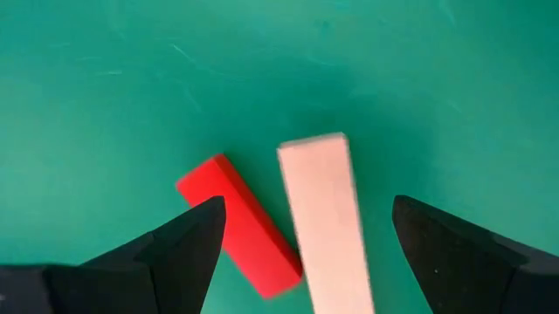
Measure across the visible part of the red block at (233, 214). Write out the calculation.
True span ≈ 7.7 cm
Edge pixels: (197, 167), (289, 289)
Span in pixels = √((289 − 197)² + (289 − 167)²) = 153 px
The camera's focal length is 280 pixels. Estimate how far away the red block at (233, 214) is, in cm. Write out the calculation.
Depth = focal length × true span ÷ span in pixels = 280 × 7.7 ÷ 153 = 14.1 cm
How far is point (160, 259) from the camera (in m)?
0.061
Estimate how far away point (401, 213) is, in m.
0.098
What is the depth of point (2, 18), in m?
0.140
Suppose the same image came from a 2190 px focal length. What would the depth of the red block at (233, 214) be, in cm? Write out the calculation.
Depth = focal length × true span ÷ span in pixels = 2190 × 7.7 ÷ 153 = 110.2 cm
